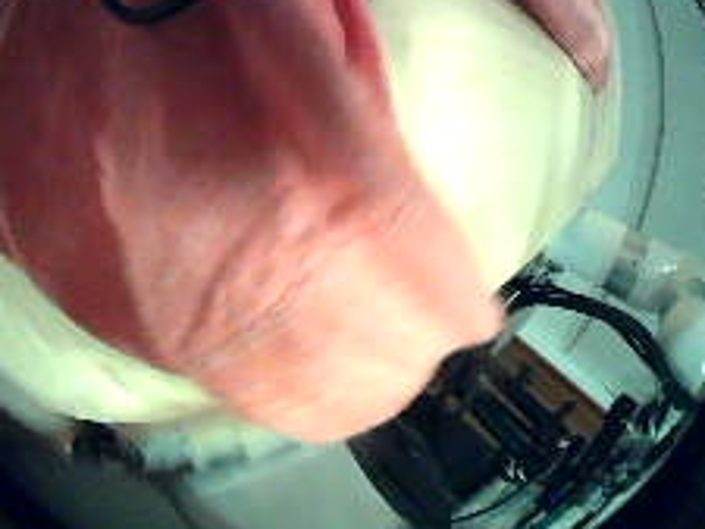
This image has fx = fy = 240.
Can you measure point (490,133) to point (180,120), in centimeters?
11.7 cm
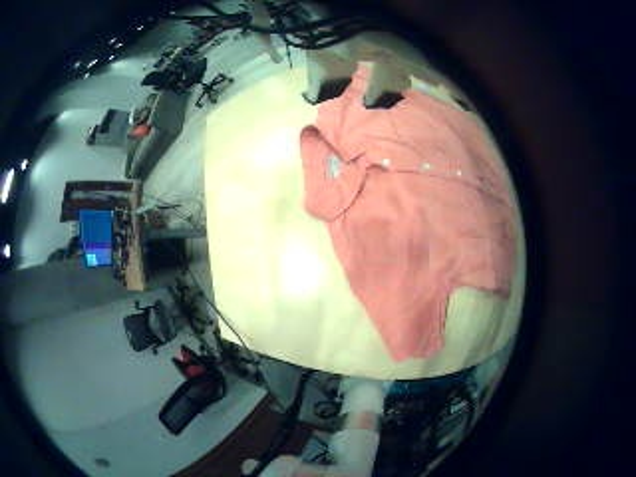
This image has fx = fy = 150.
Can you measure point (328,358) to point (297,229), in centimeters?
27.3 cm
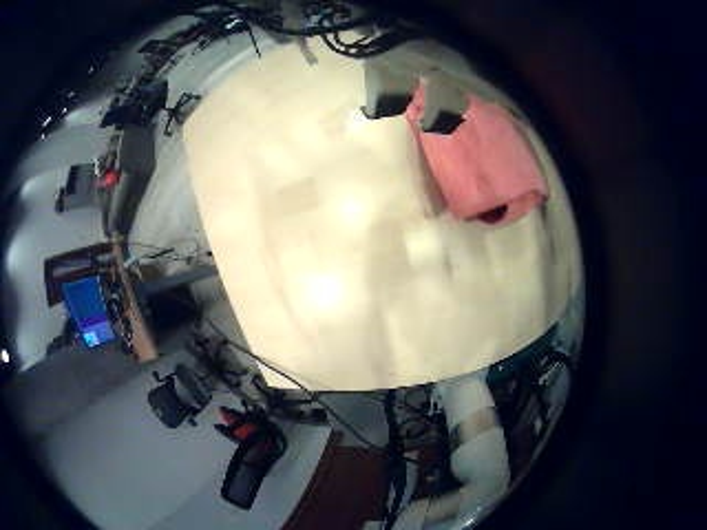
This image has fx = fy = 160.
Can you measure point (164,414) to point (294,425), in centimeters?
130.0 cm
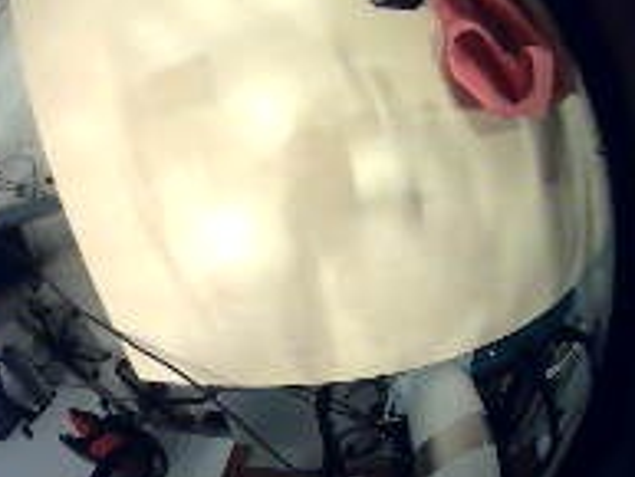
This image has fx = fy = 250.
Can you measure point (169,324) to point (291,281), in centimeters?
16.0 cm
